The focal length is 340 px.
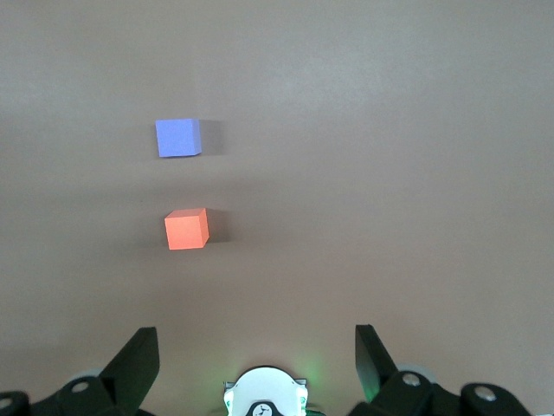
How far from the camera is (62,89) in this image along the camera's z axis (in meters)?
0.59

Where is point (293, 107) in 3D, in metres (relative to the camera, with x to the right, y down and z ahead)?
(0.025, -0.183, 0.600)

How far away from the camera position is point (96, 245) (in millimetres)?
665

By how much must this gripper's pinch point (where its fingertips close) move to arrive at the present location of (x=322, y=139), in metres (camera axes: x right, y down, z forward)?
(0.090, -0.189, 0.451)

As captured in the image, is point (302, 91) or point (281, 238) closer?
point (302, 91)

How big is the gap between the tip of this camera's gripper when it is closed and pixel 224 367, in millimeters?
658

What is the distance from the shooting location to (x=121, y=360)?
0.391ft

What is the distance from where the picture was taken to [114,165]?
2.046 feet

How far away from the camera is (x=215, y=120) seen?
0.60 metres

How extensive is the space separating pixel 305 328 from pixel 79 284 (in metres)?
0.48

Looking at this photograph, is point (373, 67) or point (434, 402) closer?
point (434, 402)

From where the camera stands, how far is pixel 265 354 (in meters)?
0.73

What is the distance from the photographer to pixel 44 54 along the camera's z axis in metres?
0.57

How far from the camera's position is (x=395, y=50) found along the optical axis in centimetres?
57.6

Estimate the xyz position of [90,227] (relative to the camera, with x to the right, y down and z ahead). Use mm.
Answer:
(-371, 36, 655)

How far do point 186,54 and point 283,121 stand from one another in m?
0.20

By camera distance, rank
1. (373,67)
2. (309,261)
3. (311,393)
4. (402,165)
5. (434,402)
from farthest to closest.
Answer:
(311,393), (309,261), (402,165), (373,67), (434,402)

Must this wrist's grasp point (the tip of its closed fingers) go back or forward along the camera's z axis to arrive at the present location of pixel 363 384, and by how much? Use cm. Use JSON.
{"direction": "back", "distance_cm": 3.0}

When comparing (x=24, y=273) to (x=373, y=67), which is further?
(x=24, y=273)

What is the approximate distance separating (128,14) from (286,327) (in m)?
0.66

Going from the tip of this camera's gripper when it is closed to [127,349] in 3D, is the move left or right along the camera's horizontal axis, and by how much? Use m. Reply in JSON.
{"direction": "left", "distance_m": 0.047}

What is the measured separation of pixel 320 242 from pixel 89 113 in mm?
491

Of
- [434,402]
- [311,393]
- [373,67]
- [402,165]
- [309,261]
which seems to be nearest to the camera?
[434,402]

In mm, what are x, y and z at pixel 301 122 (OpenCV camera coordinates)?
(41, -157, 607)

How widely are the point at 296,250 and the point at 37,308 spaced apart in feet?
1.84

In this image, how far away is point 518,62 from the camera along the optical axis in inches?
22.93

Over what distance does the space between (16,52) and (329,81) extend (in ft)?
1.78
